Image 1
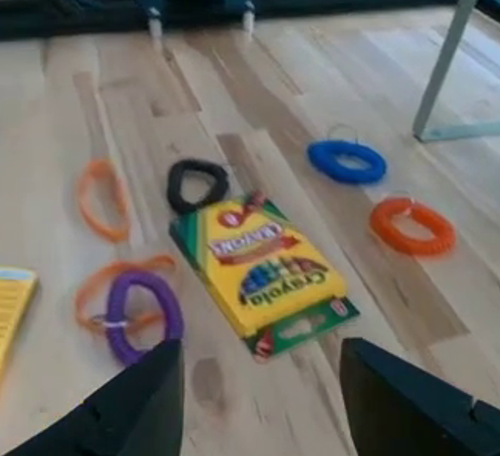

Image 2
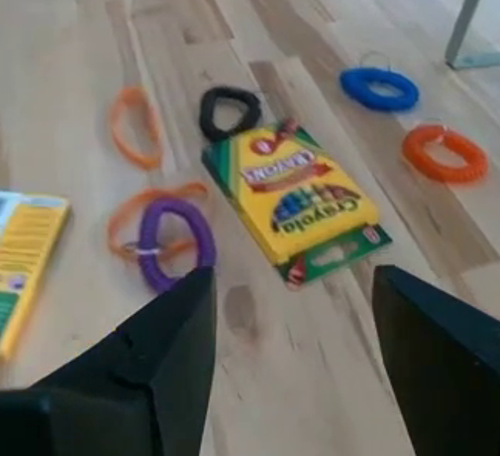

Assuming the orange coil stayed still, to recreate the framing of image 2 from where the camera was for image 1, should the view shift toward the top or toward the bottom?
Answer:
Toward the bottom
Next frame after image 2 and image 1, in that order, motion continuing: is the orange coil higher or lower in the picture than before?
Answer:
Lower
